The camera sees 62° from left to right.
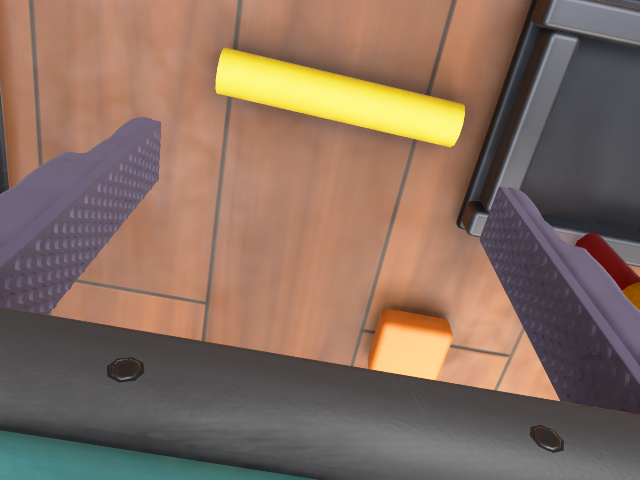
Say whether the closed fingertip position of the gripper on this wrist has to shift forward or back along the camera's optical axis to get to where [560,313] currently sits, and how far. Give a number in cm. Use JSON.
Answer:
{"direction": "back", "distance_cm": 6.3}

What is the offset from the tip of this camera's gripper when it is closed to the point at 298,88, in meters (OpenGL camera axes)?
(-0.013, 0.050, -0.046)

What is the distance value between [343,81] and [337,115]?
0.016m

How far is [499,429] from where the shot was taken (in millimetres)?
75

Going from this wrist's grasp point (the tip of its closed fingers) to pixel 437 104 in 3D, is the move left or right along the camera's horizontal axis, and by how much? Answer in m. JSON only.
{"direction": "right", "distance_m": 0.054}

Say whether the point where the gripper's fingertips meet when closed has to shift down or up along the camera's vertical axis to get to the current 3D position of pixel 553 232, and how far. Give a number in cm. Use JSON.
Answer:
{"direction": "down", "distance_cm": 2.0}

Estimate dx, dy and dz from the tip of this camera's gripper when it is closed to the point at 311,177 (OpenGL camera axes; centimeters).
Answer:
(-0.8, 1.3, -9.0)

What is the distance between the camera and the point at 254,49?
26.6 centimetres

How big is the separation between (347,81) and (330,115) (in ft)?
0.059

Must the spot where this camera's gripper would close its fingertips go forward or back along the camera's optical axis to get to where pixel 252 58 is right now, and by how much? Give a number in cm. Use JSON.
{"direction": "forward", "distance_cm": 4.7}

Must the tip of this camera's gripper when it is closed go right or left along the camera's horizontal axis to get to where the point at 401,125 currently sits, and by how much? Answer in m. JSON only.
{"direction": "right", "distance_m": 0.037}

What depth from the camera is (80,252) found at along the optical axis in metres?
0.142

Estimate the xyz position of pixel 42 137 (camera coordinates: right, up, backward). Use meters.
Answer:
(-0.151, 0.056, -0.291)

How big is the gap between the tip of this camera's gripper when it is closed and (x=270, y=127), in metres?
0.091

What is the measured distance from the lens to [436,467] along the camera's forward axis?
6.7 centimetres

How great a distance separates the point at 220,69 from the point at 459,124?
117mm

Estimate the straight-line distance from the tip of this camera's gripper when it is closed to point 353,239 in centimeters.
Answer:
11.0

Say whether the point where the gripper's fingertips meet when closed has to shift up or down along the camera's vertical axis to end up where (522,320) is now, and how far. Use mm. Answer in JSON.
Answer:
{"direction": "down", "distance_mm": 47}

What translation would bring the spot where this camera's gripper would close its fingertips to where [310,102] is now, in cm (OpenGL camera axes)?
(-0.7, 4.4, -4.9)

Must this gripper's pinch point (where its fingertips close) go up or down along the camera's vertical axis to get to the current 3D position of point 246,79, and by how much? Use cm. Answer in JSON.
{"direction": "up", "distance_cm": 5.4}
